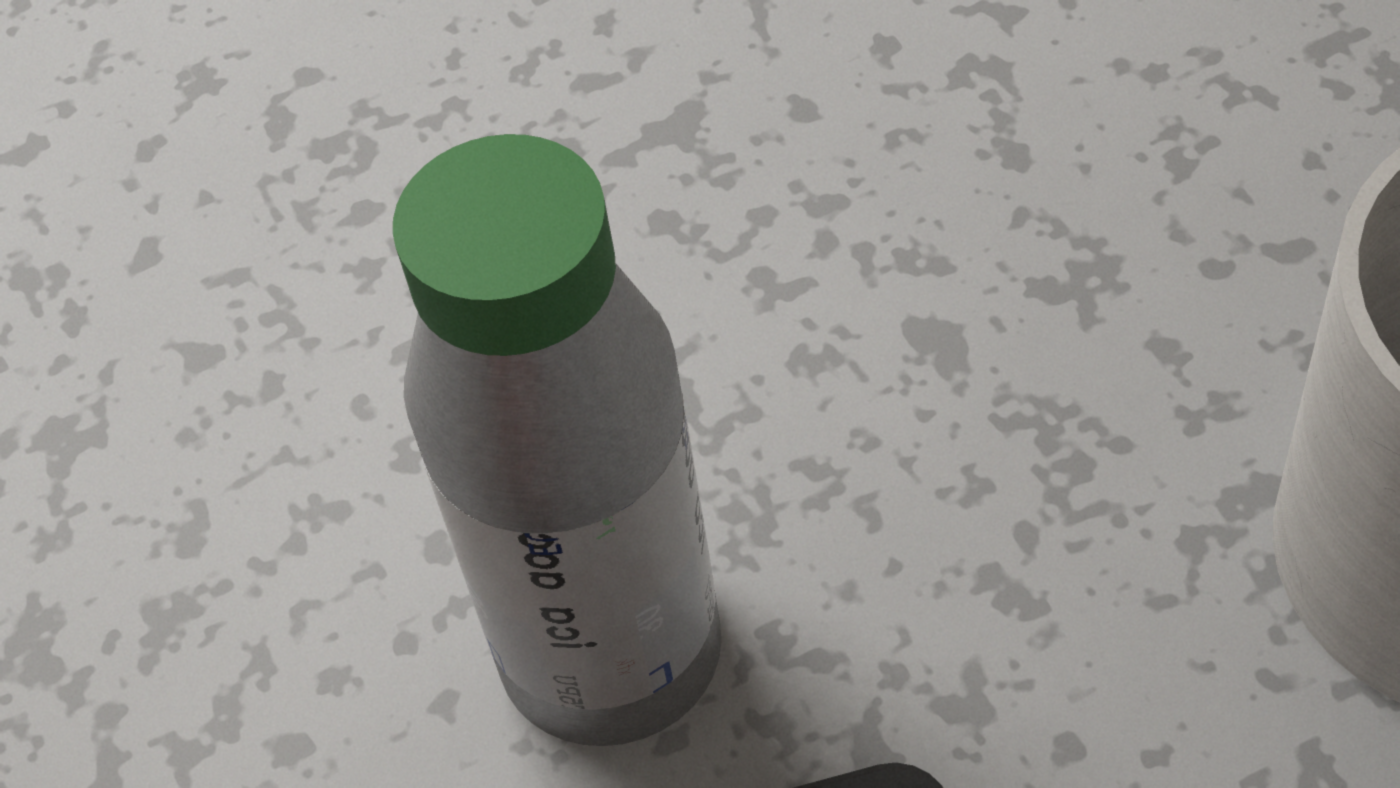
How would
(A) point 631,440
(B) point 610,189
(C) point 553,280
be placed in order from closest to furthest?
1. (C) point 553,280
2. (A) point 631,440
3. (B) point 610,189

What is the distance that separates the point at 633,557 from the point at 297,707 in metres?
0.093

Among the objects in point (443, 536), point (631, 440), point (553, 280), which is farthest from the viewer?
point (443, 536)

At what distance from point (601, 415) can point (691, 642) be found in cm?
7.6

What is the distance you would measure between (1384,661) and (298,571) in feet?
0.665

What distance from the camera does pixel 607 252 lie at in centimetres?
30.3

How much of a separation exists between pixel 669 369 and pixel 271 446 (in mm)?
137

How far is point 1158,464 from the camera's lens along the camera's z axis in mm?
416

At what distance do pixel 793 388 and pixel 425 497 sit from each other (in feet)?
0.251

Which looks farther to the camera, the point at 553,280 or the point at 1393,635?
the point at 1393,635

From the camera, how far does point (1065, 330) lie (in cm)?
43.6

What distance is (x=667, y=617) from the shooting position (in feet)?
1.196

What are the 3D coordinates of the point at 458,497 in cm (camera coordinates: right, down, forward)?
(-3.7, 1.6, 33.1)

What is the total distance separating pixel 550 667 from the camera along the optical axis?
36.8 cm

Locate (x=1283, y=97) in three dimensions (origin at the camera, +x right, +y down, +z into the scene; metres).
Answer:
(0.126, -0.064, 0.466)

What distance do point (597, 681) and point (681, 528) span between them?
3.7 cm

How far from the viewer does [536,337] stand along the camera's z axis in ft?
0.987

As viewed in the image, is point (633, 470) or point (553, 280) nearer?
point (553, 280)

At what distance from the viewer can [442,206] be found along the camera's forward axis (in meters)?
0.303

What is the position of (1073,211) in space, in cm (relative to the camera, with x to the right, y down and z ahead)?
(7.9, -3.8, 45.3)

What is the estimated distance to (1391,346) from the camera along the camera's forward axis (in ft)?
1.311

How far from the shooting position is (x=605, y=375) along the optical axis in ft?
1.029

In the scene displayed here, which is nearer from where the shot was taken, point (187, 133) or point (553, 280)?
point (553, 280)
